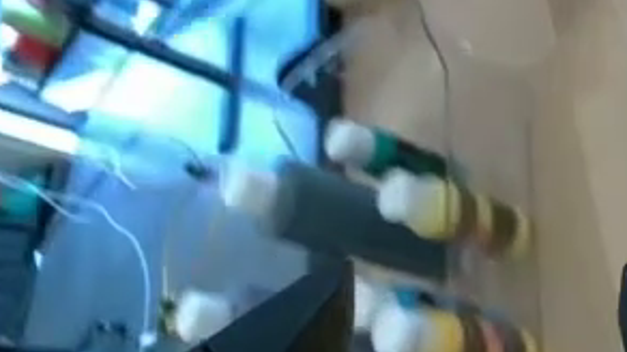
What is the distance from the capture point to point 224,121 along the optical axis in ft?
10.511

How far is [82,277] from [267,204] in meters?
4.020

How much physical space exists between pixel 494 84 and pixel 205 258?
2.495 m

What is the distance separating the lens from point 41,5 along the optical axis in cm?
247.8

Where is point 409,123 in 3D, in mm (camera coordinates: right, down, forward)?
(81, -44, 577)

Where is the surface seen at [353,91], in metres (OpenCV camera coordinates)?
(0.041, -0.082, 0.674)

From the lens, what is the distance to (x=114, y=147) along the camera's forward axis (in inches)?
177.74

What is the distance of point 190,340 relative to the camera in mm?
406

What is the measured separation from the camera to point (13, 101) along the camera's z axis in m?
4.647

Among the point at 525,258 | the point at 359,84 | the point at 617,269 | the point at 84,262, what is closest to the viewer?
the point at 617,269

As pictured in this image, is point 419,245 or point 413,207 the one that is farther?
point 419,245

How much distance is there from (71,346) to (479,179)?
343.0 centimetres

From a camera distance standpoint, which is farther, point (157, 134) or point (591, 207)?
point (157, 134)

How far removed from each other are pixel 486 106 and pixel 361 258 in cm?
15.5

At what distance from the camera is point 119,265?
3.735 m

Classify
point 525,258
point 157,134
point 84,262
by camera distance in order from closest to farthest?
1. point 525,258
2. point 157,134
3. point 84,262

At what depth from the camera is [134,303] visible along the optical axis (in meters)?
3.382

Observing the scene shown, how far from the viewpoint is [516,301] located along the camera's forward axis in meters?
0.418

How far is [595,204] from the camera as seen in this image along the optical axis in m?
0.389

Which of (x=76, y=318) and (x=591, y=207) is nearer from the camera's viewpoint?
(x=591, y=207)

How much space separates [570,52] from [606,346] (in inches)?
7.79

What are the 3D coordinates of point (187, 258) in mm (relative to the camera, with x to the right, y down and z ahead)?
(-512, 348, 3042)

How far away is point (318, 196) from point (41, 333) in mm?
4494
